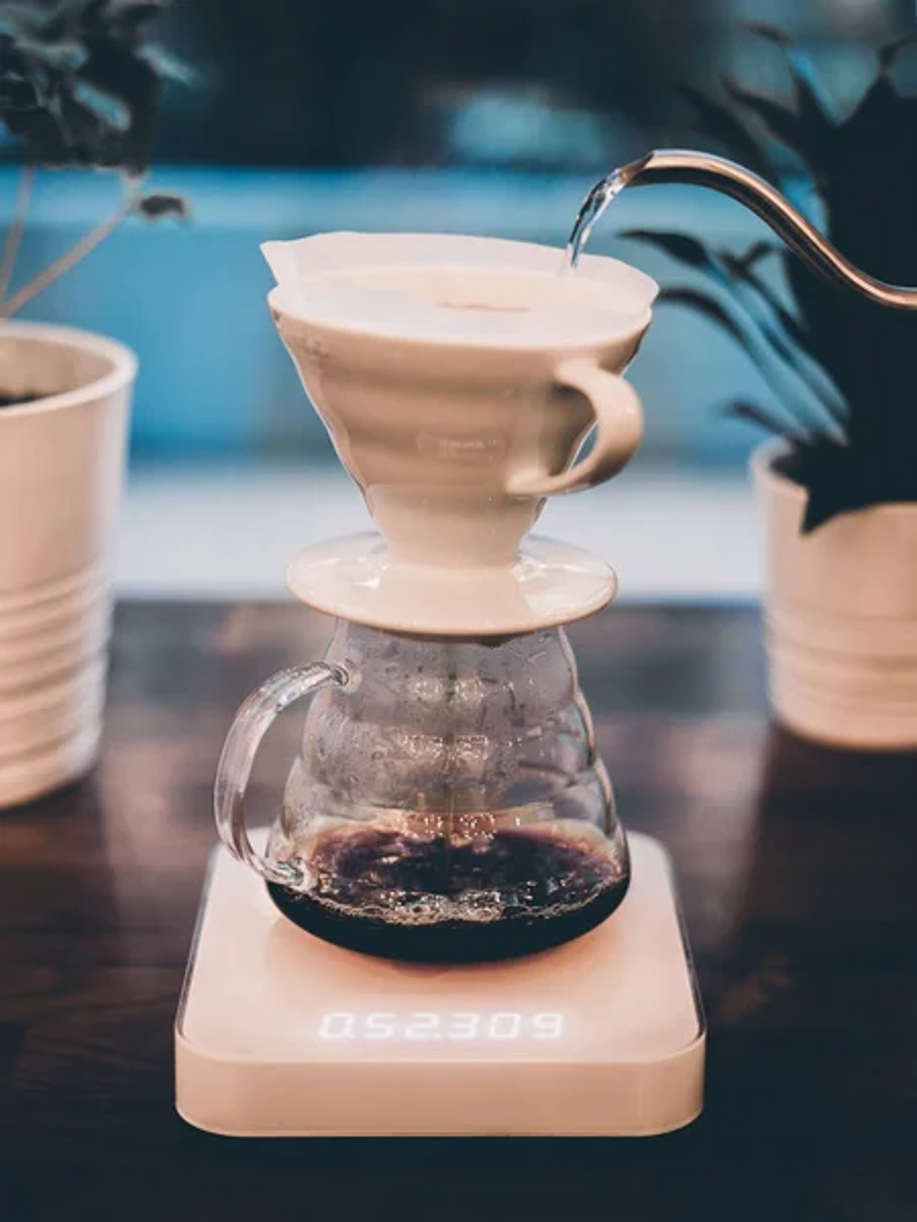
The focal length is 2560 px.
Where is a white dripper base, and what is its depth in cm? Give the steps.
Location: (451, 591)
Endpoints: (288, 583), (614, 591)
Span in pixels = sqrt((614 - 288)**2 + (591 - 583)**2) = 326 px
True span ~ 9.9 cm
Depth = focal length * true span / span in pixels = 2560 * 9.9 / 326 = 77.7 cm
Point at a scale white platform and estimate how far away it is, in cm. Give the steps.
Location: (437, 1027)
Endpoints: (176, 1027), (702, 1027)
Span in pixels = 702 - 176 = 526 px
True span ~ 16.0 cm
Depth = focal length * true span / span in pixels = 2560 * 16.0 / 526 = 77.9 cm
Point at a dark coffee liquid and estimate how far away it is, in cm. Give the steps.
Location: (457, 891)
Endpoints: (274, 899), (624, 886)
Span in pixels = sqrt((624 - 274)**2 + (899 - 886)**2) = 350 px
True span ~ 11.0 cm
Depth = focal length * true span / span in pixels = 2560 * 11.0 / 350 = 80.5 cm
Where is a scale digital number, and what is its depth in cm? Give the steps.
Location: (441, 1025)
Endpoints: (318, 1025), (563, 1025)
Span in pixels = 563 - 318 = 245 px
True span ~ 7.5 cm
Depth = focal length * true span / span in pixels = 2560 * 7.5 / 245 = 78.4 cm
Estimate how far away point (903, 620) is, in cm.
105.6
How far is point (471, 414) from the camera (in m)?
0.740
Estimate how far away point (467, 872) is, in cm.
80.4
